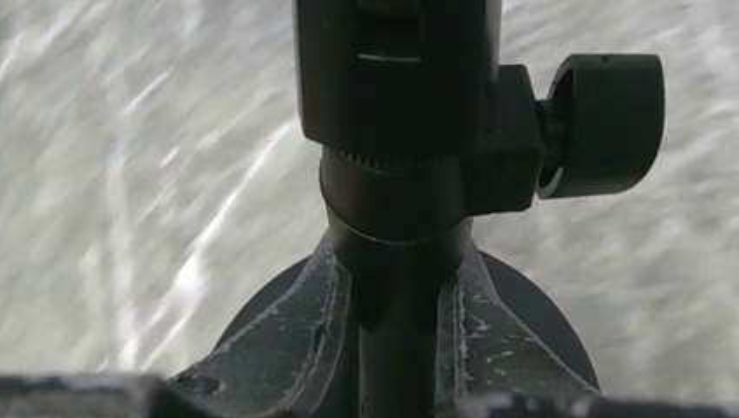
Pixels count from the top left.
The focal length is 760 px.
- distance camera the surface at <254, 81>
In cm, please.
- 37cm
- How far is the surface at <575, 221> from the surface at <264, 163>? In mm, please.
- 140mm
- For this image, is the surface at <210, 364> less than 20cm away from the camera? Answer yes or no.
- yes
